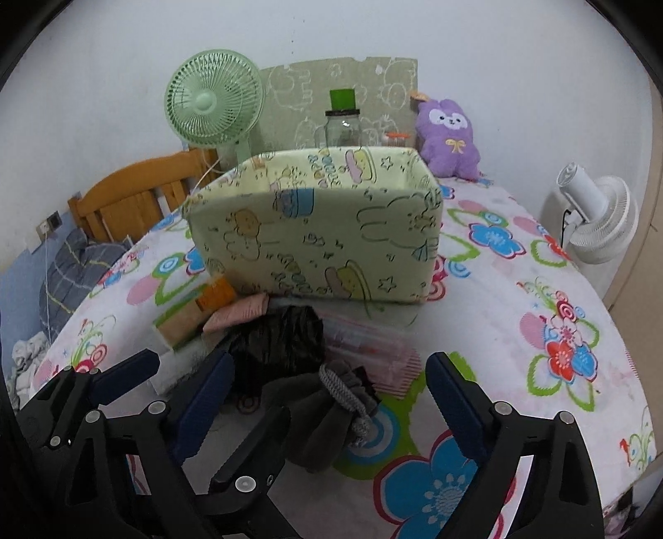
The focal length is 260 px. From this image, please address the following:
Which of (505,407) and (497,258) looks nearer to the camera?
(505,407)

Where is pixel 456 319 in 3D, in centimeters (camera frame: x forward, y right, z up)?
(18.6, 10.2, -2.8)

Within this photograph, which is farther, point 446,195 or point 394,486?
point 446,195

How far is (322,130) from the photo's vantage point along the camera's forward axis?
0.567 m

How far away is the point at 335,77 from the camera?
47.0 centimetres

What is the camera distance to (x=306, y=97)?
511 millimetres

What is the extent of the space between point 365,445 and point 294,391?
5.3 centimetres

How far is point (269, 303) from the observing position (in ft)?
0.720

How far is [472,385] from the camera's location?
7.8 cm

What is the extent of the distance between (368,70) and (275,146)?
319 millimetres

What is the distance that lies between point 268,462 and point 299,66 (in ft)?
2.336

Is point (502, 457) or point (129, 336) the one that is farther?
point (129, 336)

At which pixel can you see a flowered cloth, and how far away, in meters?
[497, 241], 0.267 meters

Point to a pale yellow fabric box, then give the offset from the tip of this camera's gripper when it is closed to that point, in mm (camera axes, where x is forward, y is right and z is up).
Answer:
(315, 236), offset (45, -11, 69)

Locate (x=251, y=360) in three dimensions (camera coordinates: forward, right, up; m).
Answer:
(0.132, -0.043, -0.042)

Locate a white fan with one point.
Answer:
[597,220]

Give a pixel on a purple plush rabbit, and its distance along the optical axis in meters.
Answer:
(450, 137), 0.424 meters

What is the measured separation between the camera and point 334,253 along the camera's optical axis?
0.594ft

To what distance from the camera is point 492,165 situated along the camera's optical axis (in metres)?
0.541

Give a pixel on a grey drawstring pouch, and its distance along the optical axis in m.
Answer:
(332, 406), 0.114 m

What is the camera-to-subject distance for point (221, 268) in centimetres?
20.4

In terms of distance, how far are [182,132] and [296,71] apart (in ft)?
1.032

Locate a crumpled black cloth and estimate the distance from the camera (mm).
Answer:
(278, 344), 138 mm
